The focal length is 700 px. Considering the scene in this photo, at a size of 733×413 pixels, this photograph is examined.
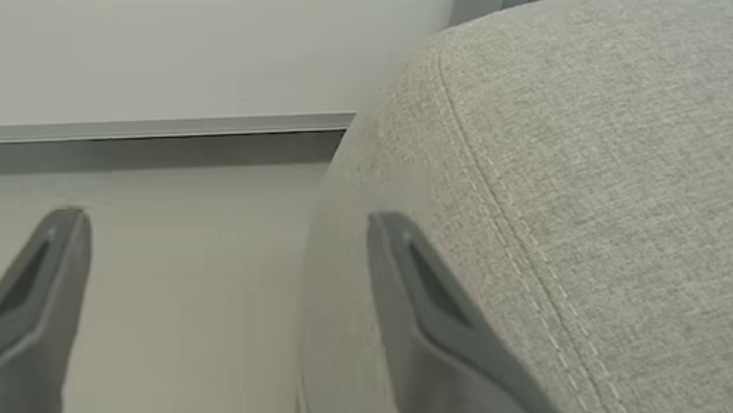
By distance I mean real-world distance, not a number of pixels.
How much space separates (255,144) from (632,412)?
23.18 inches

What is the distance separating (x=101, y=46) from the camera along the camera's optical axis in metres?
0.56

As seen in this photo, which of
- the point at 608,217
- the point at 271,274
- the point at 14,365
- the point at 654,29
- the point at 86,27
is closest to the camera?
the point at 14,365

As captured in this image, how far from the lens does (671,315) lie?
8.26 inches

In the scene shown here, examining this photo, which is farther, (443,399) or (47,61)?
(47,61)

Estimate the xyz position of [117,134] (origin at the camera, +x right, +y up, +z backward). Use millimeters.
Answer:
(-234, 68, -635)

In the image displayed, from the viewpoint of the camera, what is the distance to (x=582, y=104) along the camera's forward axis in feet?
0.88

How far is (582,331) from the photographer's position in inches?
8.47

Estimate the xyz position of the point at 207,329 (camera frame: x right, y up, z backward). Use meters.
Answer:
(-0.131, -0.103, -0.574)

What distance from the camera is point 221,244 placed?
25.13 inches

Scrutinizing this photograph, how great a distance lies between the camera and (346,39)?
2.029 feet

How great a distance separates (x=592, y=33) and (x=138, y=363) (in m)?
0.41

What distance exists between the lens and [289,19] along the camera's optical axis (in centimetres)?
59.0

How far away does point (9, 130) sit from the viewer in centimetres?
60.3

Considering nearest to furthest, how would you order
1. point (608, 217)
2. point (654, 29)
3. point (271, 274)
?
point (608, 217) < point (654, 29) < point (271, 274)

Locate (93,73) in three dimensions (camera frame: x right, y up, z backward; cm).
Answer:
(-23.8, 11.7, -58.2)

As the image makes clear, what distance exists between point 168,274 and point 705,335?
0.48 meters

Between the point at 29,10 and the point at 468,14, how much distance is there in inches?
14.49

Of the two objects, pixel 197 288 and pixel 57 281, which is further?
pixel 197 288

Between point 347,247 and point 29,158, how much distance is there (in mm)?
507

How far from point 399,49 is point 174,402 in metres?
0.36

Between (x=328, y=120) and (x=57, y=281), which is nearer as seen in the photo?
(x=57, y=281)

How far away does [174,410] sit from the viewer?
520mm
